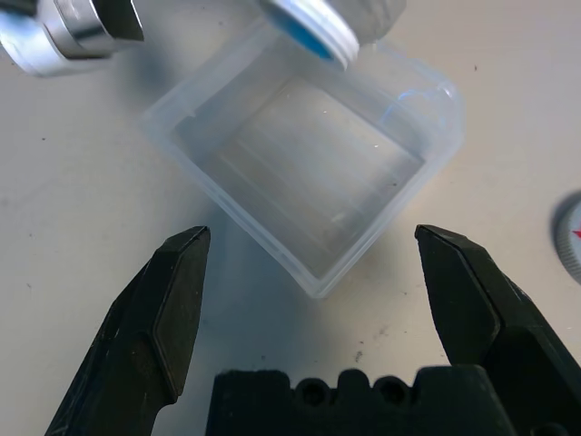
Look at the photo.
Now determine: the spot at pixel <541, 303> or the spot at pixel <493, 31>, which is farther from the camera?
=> The spot at pixel <493, 31>
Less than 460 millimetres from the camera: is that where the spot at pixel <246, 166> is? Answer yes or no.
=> Yes
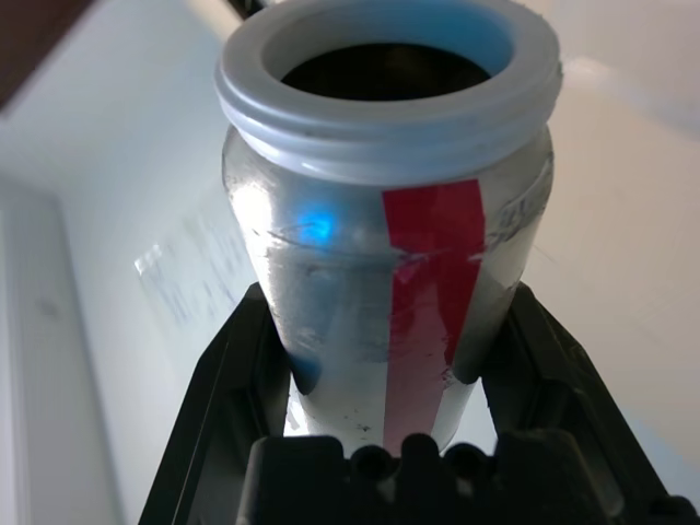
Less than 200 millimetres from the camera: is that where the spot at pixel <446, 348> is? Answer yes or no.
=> Yes
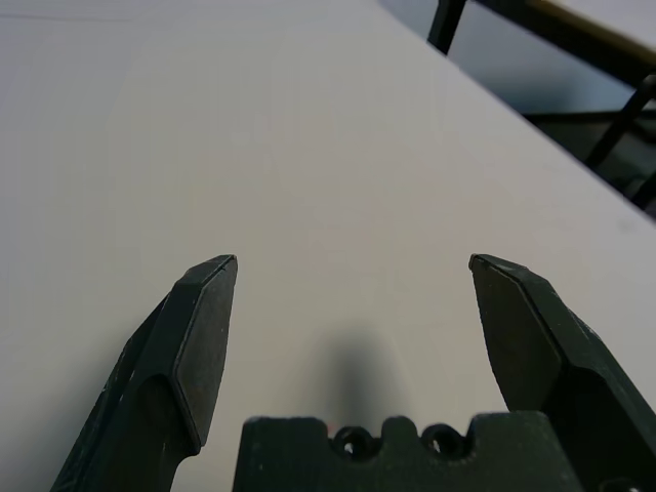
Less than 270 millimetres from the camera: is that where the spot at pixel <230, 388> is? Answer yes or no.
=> Yes
